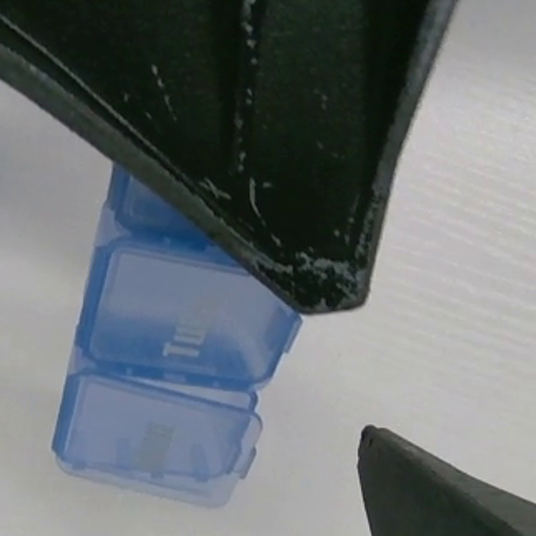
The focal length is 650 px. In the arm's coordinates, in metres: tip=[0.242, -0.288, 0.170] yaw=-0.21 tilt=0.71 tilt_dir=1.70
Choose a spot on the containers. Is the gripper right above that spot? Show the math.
Containers: at (168, 383)
Where the gripper would land: (167, 441)
Gap right in the picture ≈ 0.006 m
Gap up in the picture ≈ 0.019 m
Picture right, in the arm's axes = (cos(yaw), sin(yaw)) = (cos(-0.21), sin(-0.21)) = (0.978, -0.208)
Picture up, in the arm's axes = (-sin(yaw), cos(yaw)) = (0.208, 0.978)
Move = gap right * picture right + gap up * picture up = 0.006 * (0.978, -0.208) + 0.019 * (0.208, 0.978) = (0.010, 0.017) m
Goal = tip + move = (0.242, -0.288) + (0.010, 0.017) = (0.252, -0.271) m
Length of the move = sqrt(0.010^2 + 0.017^2) = 0.01972 m
Lined up (within 0.02 m)? 0.01972 < 0.02, so yes
